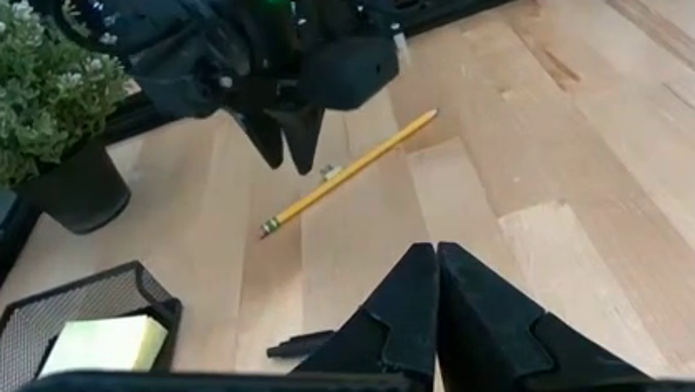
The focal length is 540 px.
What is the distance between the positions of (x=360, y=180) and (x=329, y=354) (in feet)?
1.251

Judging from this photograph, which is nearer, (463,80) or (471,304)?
(471,304)

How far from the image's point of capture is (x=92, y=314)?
15.82 inches

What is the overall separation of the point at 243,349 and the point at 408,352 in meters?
0.317

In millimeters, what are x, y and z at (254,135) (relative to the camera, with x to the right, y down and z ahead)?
(-68, -45, 403)

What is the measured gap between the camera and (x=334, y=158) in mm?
478

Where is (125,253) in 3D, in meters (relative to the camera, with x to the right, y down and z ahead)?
(-0.192, 0.049, 0.483)

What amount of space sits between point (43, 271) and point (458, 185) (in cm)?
37.9

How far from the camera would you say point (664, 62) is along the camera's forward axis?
41.7 centimetres

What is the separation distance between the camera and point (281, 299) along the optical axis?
14.93 inches

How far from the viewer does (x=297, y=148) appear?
39.3 cm

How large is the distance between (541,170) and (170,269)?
0.983ft

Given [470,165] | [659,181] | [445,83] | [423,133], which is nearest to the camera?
[659,181]

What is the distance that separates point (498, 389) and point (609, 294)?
0.265 m

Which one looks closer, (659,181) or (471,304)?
(471,304)

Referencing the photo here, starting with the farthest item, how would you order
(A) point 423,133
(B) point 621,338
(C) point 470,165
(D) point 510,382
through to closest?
(A) point 423,133
(C) point 470,165
(B) point 621,338
(D) point 510,382

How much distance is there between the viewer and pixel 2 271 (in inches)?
20.37

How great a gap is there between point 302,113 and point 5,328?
0.251m

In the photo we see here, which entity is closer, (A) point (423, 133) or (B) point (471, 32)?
(A) point (423, 133)

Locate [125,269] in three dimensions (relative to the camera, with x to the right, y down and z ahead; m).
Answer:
(-0.152, 0.051, 0.384)

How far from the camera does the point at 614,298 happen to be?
0.292 meters

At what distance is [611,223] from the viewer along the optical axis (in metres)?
0.327

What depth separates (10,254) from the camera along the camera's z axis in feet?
1.749
